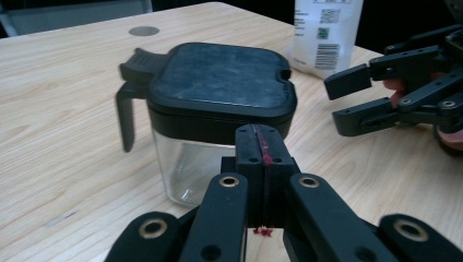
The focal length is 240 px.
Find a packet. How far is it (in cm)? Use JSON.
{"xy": [327, 19], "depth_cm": 26.7}
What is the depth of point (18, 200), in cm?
15.8
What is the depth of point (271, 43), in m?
0.40
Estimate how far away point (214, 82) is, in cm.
12.2
